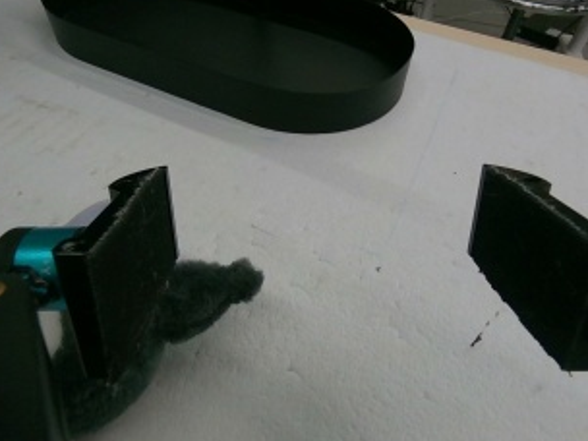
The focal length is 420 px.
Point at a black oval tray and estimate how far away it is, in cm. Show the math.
Position in the image: (285, 55)
Edge pixels: (76, 58), (409, 58)
Size in pixels = 409 − 76 = 333 px
True size ≈ 24.4 cm
Distance = focal length × true size / size in pixels = 420 × 24.4 / 333 = 30.8 cm
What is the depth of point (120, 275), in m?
0.081
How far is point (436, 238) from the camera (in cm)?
21.3
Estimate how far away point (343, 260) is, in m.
0.201
